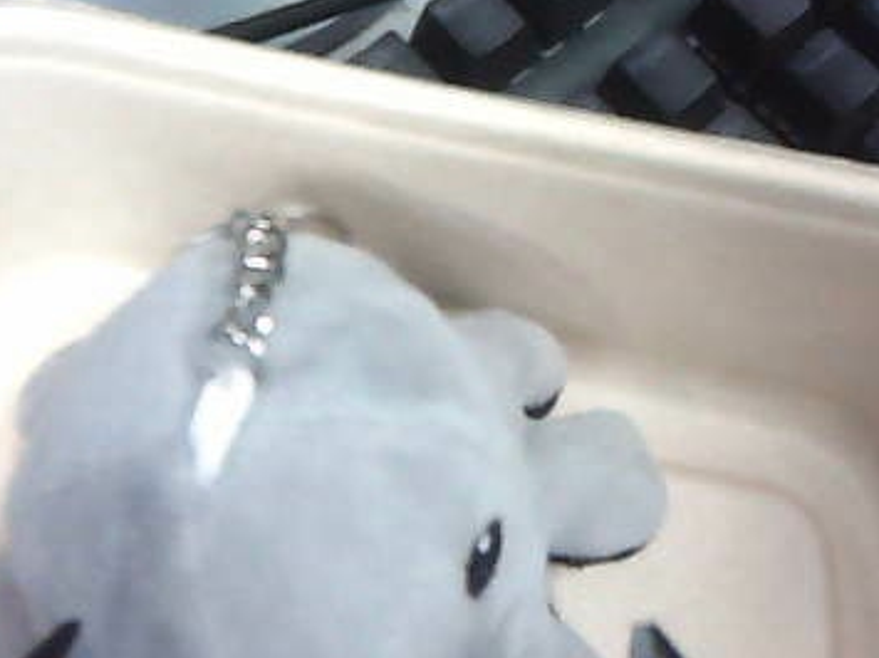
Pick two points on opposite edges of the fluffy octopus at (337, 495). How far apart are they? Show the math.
Actual size ≈ 8.4 cm
Opposite edges: (6, 495), (664, 495)
Size in pixels = 664 - 6 = 658 px
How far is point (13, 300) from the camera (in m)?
0.166
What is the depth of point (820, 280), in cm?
15.0
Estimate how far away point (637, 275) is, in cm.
15.6
